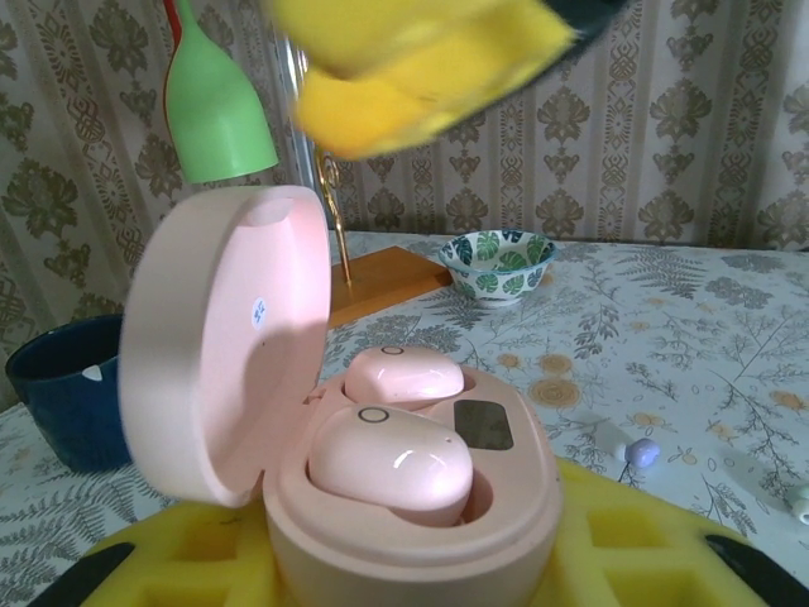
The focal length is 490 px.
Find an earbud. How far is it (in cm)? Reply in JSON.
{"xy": [392, 458], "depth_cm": 5.9}
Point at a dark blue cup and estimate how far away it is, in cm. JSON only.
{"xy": [82, 404], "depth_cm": 31.9}
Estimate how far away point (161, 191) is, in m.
0.58
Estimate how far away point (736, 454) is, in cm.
31.1
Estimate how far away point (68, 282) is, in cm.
49.0
